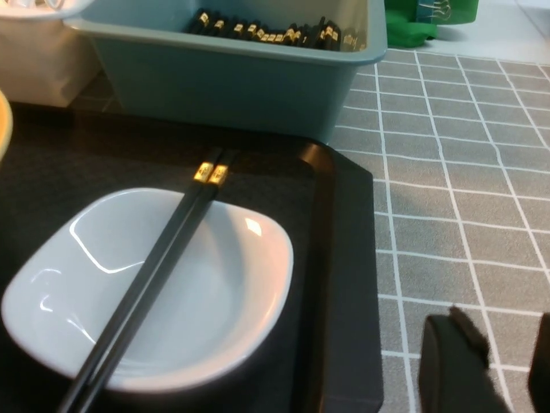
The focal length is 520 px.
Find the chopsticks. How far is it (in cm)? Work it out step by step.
Position in the image: (158, 269)
Opposite edges: (136, 276), (160, 290)
Size in pixels = √((160 - 136)² + (290 - 276)²) = 28 px
Real size ≈ 1.4 cm
Distance = focal length × real size / size in pixels = 520 × 1.4 / 28 = 26.0 cm
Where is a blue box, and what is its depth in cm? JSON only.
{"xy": [239, 80], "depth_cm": 36.4}
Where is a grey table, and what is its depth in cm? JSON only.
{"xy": [502, 190], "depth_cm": 39.5}
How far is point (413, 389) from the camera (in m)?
0.25
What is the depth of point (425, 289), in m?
0.31
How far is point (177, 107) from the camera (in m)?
0.40
